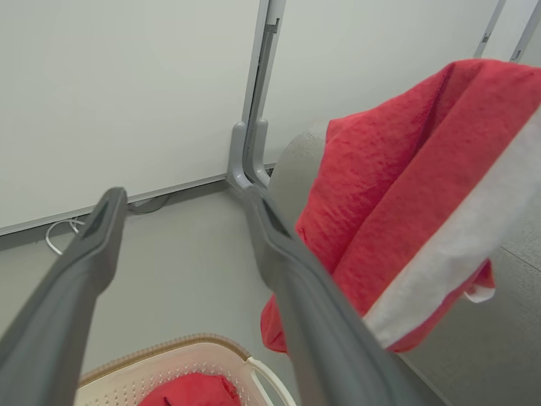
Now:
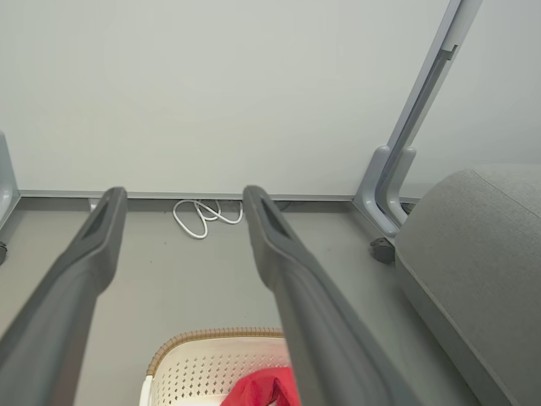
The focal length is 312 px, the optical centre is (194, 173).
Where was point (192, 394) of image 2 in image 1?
out of view
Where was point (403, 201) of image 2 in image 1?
[266, 167]
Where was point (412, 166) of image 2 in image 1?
[267, 134]
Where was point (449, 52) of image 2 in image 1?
[273, 26]
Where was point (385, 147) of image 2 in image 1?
[240, 123]
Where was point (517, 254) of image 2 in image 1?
hidden
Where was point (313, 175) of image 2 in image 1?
[183, 164]
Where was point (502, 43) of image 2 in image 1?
[316, 11]
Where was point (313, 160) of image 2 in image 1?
[178, 149]
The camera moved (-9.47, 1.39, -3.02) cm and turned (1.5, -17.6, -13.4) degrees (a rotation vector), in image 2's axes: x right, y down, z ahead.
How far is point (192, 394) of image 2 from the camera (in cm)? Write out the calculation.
Match in image 1: out of view, so can't triangulate
Depth by eye ≈ 46.9 cm
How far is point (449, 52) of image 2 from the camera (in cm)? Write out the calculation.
Match in image 1: (273, 26)
Lens distortion: too large to triangulate
Depth by eye ≈ 69.3 cm
